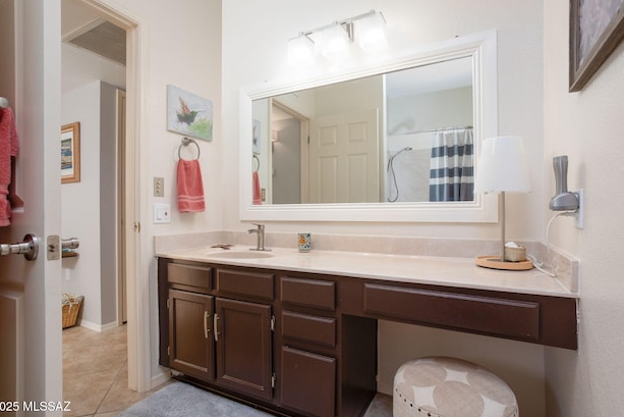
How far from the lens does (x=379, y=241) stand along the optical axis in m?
1.74

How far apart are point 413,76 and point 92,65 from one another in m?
2.58

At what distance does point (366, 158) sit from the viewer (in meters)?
1.85

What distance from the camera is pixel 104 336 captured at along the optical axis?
2.54m

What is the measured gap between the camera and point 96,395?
5.64ft

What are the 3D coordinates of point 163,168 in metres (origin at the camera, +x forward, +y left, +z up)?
(1.89, 0.94, 0.25)

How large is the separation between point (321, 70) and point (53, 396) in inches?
76.6

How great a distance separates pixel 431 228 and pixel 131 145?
179cm

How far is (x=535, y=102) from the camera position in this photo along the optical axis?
1.43m

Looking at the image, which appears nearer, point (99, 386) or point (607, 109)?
point (607, 109)

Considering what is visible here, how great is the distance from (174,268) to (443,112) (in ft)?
5.74

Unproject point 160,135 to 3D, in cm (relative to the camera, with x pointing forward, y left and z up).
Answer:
(188, 95, 46)

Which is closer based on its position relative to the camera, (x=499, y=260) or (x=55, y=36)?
(x=55, y=36)

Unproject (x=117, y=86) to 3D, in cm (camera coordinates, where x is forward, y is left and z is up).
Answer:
(279, 181, 114)

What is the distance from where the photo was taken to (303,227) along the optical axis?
6.59ft

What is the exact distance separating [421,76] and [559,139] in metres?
0.76

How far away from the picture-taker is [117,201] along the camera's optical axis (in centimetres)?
277

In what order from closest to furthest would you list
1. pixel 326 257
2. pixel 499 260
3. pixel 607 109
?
pixel 607 109 < pixel 499 260 < pixel 326 257

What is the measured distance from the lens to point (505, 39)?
4.85ft

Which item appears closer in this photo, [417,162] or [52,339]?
[52,339]

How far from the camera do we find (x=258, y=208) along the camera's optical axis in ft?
7.09

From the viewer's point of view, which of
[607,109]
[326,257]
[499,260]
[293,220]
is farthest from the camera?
[293,220]

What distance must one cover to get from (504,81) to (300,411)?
1838mm
